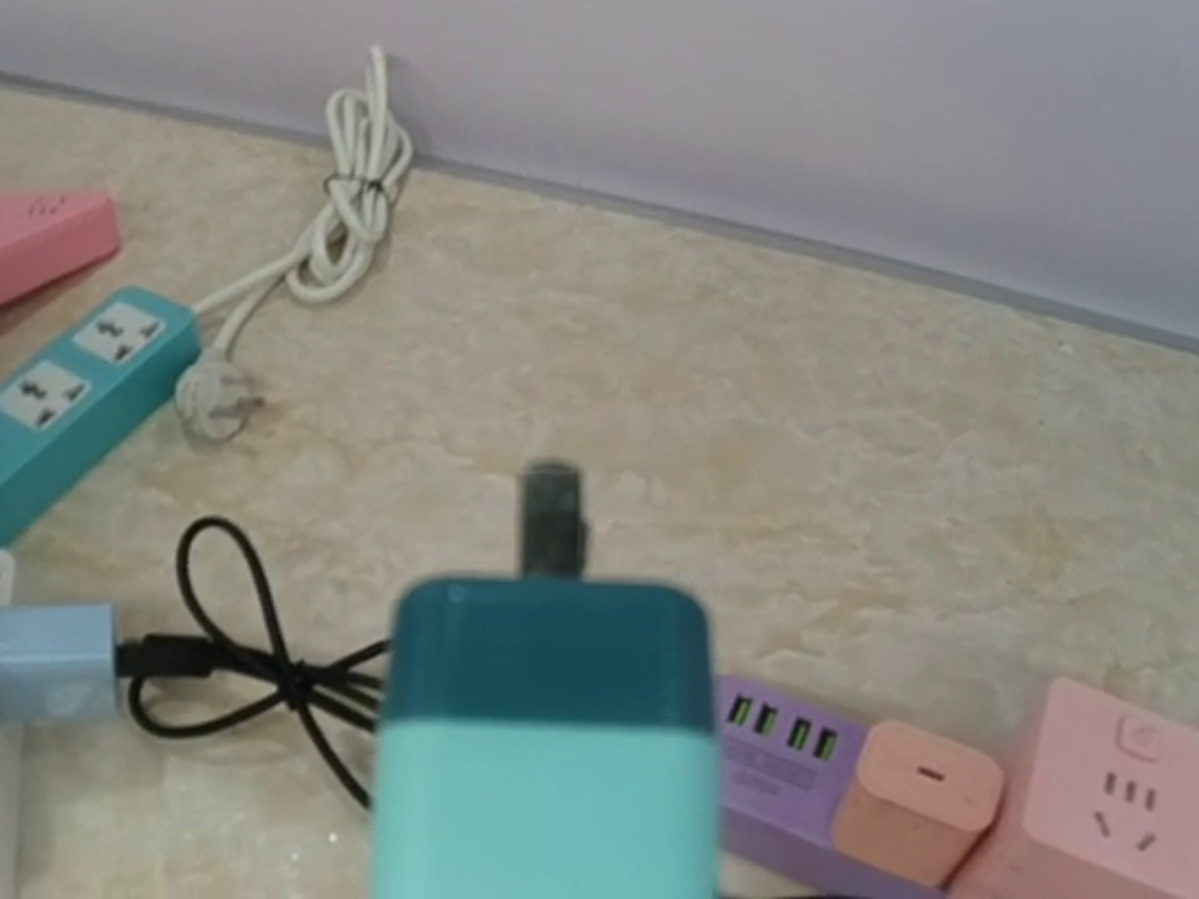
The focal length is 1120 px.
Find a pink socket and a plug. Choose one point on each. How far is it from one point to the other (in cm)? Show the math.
Pink socket: pixel (1118, 792), depth ≈ 28.2 cm
Plug: pixel (545, 745), depth ≈ 8.1 cm
Offset in the image plane ≈ 19.1 cm
Depth offset = 28.2 - 8.1 = 20.1 cm
Straight-line distance = sqrt(offset in the image plane^2 + depth offset^2) = sqrt(19.1^2 + 20.1^2) = 27.7 cm
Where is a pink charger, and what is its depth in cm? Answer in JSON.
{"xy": [920, 800], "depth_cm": 30.2}
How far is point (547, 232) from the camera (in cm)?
62.7
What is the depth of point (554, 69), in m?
0.635
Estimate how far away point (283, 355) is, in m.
0.543
